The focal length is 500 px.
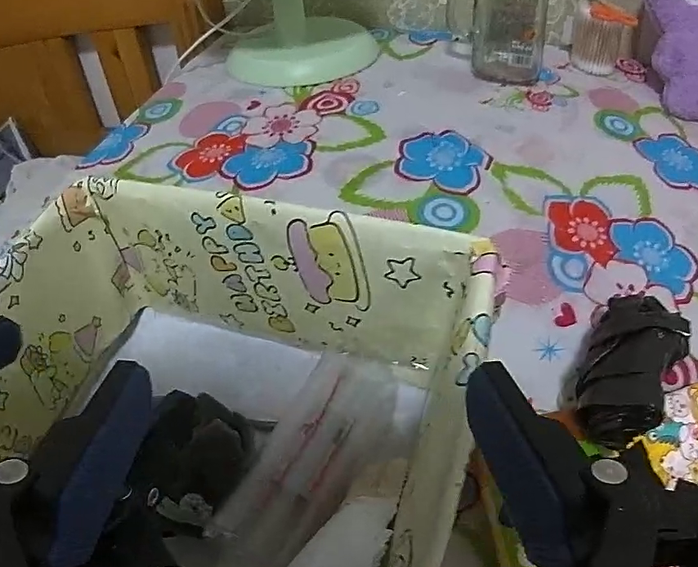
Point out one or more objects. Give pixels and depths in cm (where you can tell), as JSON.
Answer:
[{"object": "sticker pack", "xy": [696, 438], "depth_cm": 19.0}, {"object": "clear plastic packet", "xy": [312, 454]}, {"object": "pouch", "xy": [206, 438], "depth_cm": 17.7}, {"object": "glass jar", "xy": [512, 21]}]

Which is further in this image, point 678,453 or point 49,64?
point 49,64

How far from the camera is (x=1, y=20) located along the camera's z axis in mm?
650

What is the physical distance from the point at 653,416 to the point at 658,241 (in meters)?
0.18

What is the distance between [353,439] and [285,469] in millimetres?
32

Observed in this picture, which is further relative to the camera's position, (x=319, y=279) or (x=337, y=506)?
(x=319, y=279)

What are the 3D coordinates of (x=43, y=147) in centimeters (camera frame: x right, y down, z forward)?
(-61.9, -26.8, 86.1)

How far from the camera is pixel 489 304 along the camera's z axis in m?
0.16

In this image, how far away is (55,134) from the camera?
0.83m

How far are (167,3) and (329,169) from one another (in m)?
0.43

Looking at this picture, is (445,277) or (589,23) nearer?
(445,277)

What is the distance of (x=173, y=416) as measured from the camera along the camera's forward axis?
0.18 meters

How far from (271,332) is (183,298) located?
5.2 cm

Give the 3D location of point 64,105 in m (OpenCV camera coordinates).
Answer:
(-0.521, -0.321, 0.779)

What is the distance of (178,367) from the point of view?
0.836 feet

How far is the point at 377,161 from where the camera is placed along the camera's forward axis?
38.4cm

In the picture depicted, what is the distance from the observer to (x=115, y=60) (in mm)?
687

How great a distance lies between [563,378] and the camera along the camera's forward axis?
24.8 centimetres
